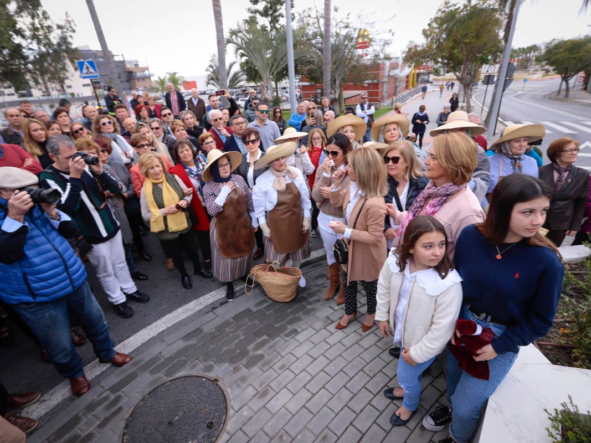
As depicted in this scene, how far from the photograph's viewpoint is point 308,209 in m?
4.11

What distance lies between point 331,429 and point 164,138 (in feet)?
21.4

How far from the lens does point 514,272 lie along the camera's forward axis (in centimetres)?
178

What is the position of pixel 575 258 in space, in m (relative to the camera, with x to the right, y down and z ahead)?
(3.19, 0.42, 3.53)

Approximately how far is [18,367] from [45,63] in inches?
1022

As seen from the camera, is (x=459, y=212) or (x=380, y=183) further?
(x=380, y=183)

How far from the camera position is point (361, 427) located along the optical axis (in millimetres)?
2568

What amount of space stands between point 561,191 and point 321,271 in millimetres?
3178

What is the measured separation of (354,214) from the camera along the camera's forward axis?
3087 millimetres

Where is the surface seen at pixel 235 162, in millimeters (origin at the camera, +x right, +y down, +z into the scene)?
(-790, -780, 4096)

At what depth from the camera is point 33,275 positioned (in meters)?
2.59

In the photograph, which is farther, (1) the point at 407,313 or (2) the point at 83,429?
(2) the point at 83,429

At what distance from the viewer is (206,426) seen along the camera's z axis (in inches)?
105

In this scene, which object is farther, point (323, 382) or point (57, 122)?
point (57, 122)

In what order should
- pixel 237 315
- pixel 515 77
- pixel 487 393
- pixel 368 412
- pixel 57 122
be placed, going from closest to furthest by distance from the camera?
pixel 487 393 < pixel 368 412 < pixel 237 315 < pixel 57 122 < pixel 515 77

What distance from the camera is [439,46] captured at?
1788 centimetres

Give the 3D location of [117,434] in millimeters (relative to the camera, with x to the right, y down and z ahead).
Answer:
(-1518, 1819, 2643)

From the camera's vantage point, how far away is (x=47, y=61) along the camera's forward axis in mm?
21364

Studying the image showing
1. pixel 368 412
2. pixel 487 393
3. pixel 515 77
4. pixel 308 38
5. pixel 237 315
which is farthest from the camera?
pixel 515 77

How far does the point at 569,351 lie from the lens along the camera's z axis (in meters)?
2.62

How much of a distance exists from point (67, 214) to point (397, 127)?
451cm

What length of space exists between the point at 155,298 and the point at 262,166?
8.11 feet

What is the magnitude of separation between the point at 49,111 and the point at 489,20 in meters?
35.3
